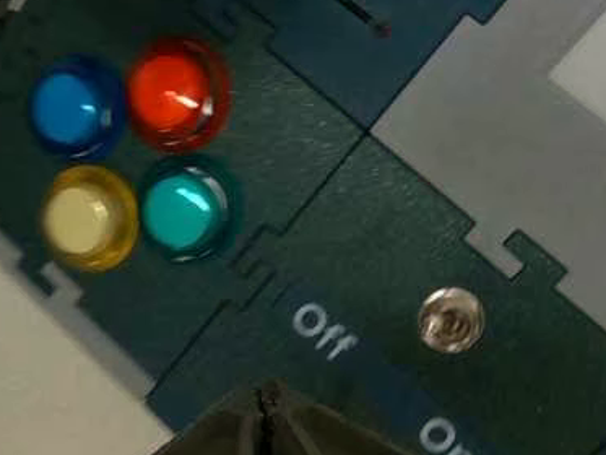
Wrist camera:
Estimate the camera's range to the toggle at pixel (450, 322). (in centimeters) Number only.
19.2
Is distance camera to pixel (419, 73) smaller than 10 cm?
No.
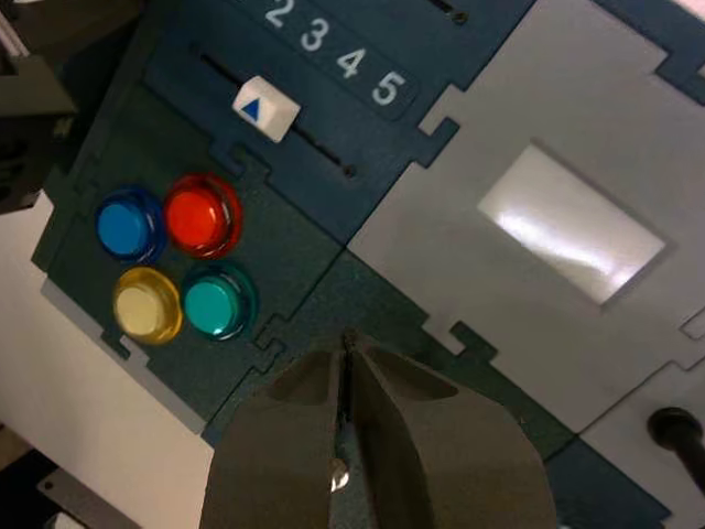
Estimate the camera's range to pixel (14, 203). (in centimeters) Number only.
10.1
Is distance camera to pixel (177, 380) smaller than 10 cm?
No.
